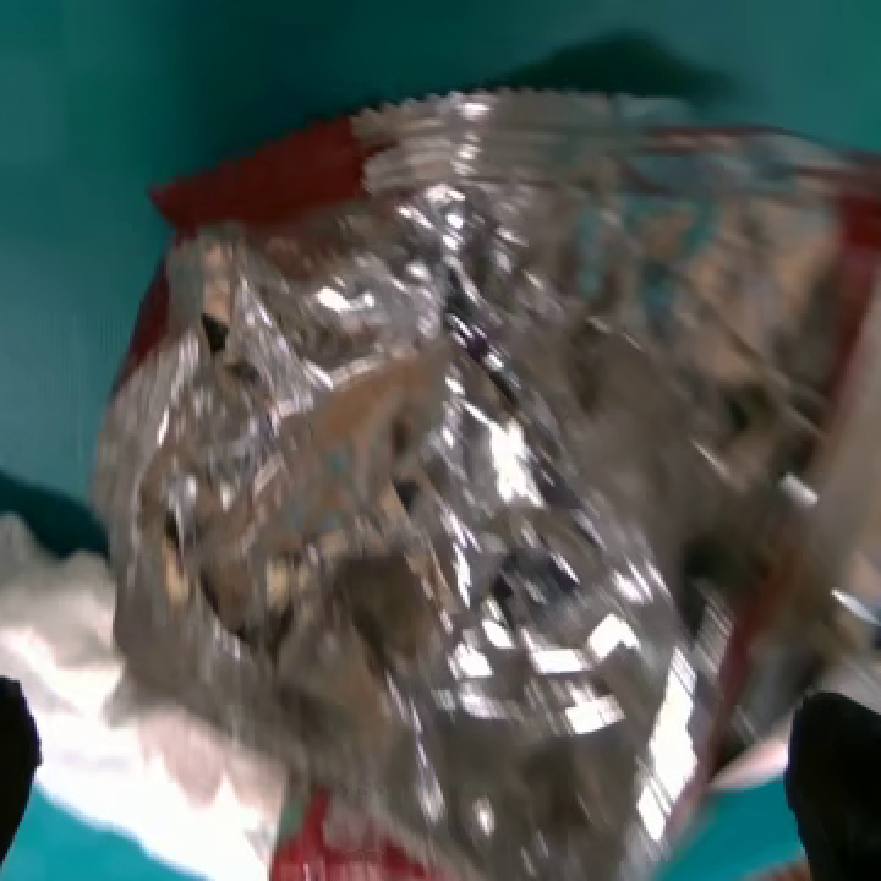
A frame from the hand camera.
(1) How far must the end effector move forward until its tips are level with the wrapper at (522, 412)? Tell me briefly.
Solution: Approx. 2.1 cm.
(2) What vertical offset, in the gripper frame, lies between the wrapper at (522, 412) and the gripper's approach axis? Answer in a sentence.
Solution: Shift 3.2 cm up to line up.
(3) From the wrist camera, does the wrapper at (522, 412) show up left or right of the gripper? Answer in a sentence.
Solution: I'd say right.
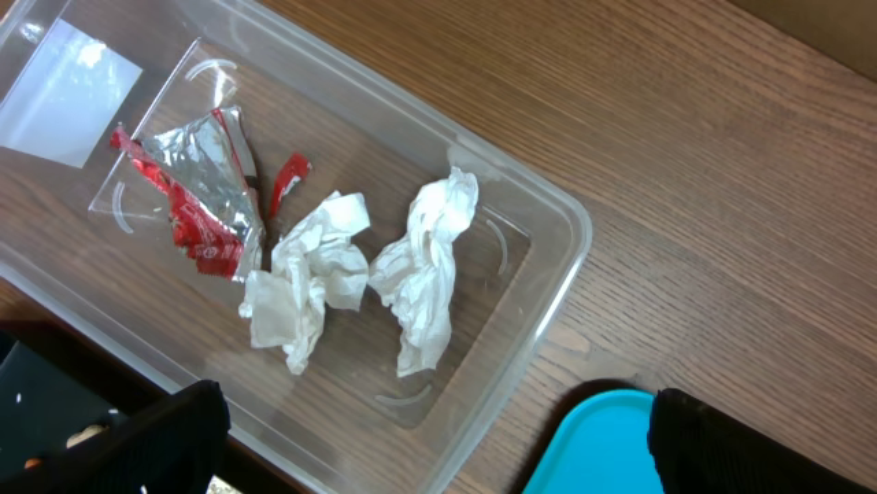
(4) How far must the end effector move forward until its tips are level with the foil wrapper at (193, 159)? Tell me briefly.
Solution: Approx. 23.5 cm.
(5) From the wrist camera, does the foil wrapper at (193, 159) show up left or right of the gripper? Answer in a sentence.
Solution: I'd say left.
